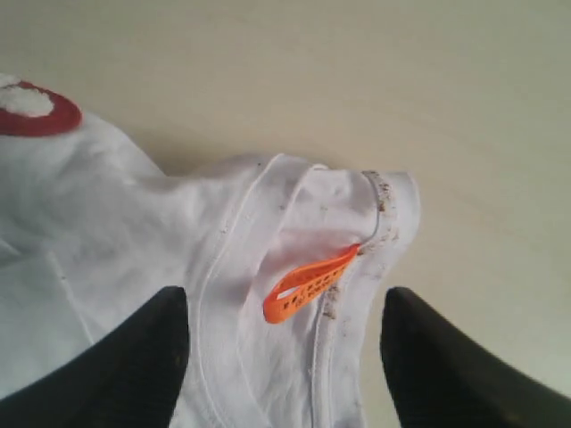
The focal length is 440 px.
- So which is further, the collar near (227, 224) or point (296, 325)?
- Point (296, 325).
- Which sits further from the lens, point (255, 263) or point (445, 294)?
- Point (445, 294).
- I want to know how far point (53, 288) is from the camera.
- 173 millimeters.
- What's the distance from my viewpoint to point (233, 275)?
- 191 millimeters.
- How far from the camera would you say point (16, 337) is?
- 175 millimeters.
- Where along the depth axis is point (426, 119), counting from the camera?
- 283 millimeters.
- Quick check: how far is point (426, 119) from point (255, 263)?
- 160 millimeters.
